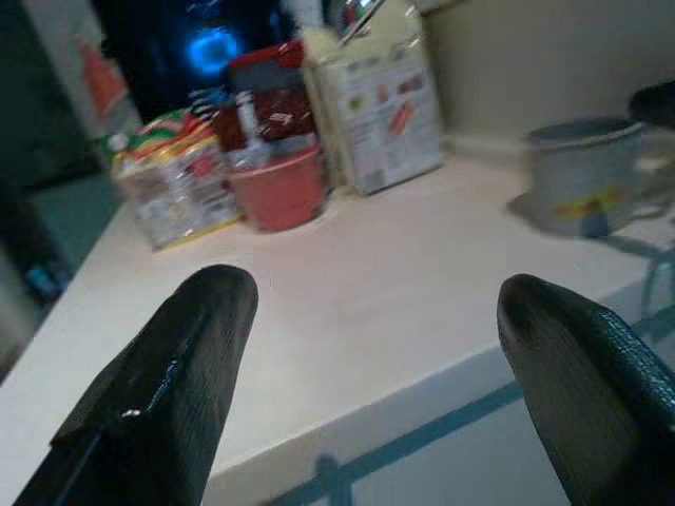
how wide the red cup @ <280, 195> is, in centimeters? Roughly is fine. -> 10 cm or so.
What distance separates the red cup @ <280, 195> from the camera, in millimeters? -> Close to 502 mm.
